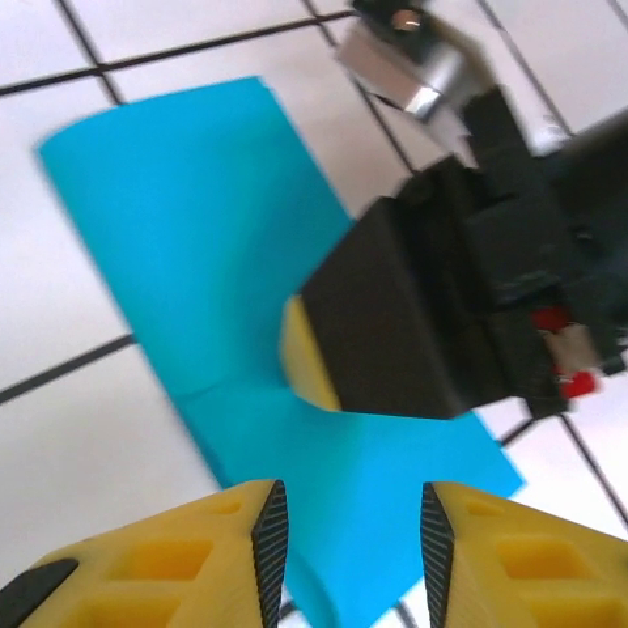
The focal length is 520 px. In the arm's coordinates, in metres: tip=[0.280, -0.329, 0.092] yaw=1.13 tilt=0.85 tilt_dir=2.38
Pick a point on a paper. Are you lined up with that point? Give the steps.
Paper: at (192, 223)
Where the gripper would land, going straight down: (267, 501)
Gap right in the picture ≈ -0.032 m
Gap up in the picture ≈ 0.096 m
Picture right, in the arm's axes = (cos(yaw), sin(yaw)) = (cos(1.13), sin(1.13)) = (0.427, 0.904)
Picture up, in the arm's axes = (-sin(yaw), cos(yaw)) = (-0.904, 0.427)
Move = gap right × picture right + gap up × picture up = -0.032 × (0.427, 0.904) + 0.096 × (-0.904, 0.427) = (-0.100, 0.012) m
Goal = tip + move = (0.280, -0.329) + (-0.100, 0.012) = (0.180, -0.317) m
Distance to move = √((-0.100)² + 0.012²) = 0.101 m
Lined up (within 0.02 m)? 0.101 ≥ 0.02, so no
